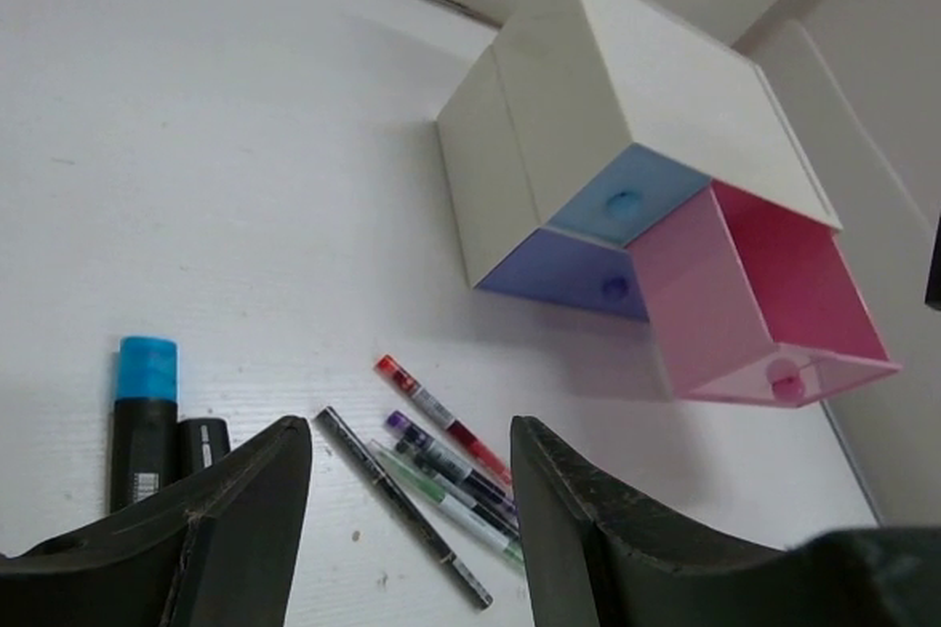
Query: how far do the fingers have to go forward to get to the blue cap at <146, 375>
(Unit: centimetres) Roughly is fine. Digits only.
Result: 10
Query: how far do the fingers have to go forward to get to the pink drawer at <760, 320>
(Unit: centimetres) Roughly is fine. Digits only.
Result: 15
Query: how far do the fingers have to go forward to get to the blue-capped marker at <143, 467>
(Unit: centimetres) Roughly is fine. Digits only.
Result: 5
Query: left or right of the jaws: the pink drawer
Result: right
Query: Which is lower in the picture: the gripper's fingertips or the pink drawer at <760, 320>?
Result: the gripper's fingertips
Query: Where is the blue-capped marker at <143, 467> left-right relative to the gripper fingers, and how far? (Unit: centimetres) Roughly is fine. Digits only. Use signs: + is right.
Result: -12
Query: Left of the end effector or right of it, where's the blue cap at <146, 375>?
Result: left
